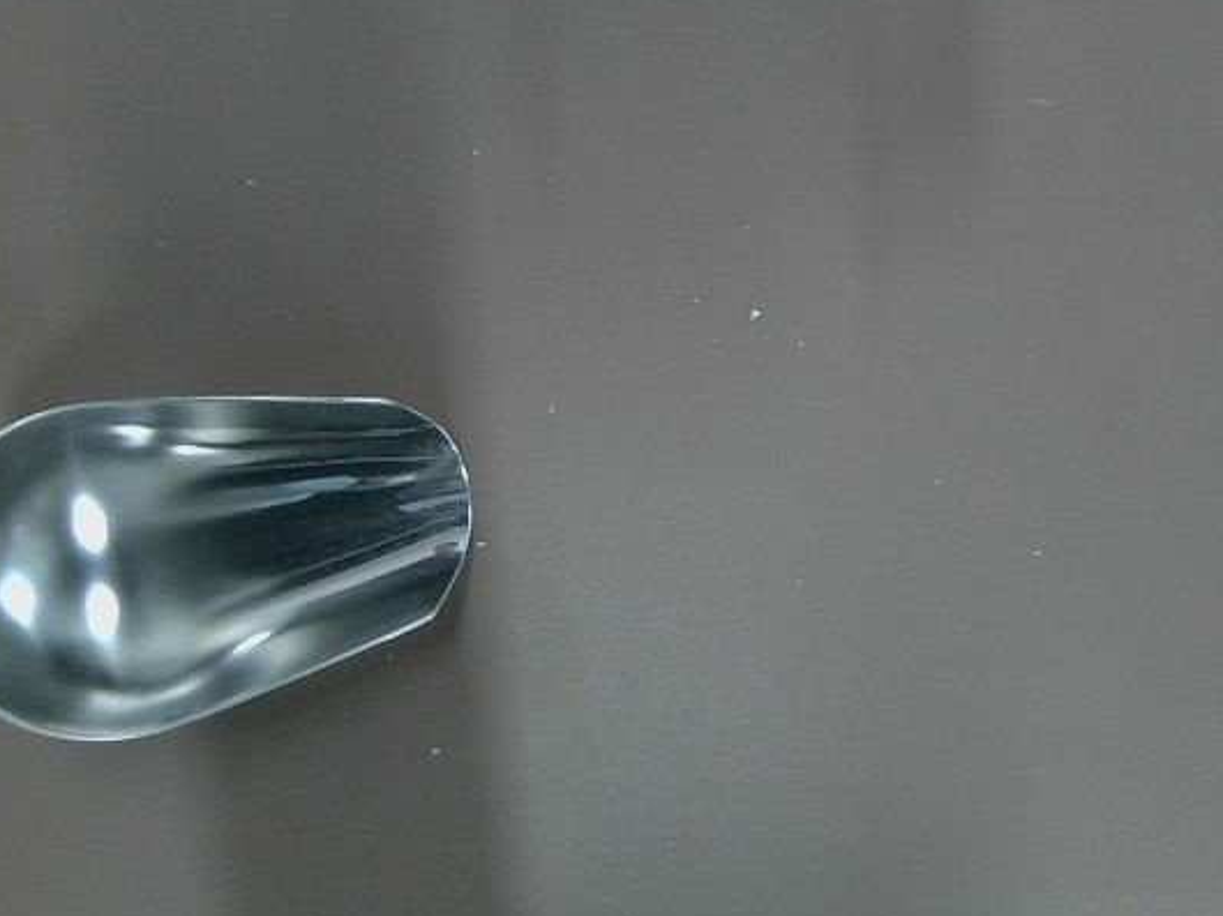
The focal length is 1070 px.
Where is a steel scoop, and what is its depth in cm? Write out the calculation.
Position in the image: (192, 561)
Edges: (205, 398), (205, 716)
Apparent span = 716 - 398 = 318 px
Physical span ≈ 9.3 cm
Depth = focal length · physical span / apparent span = 1070 · 9.3 / 318 = 31.3 cm
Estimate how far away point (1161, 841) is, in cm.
35.7
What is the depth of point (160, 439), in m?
0.316
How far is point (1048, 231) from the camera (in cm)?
33.3
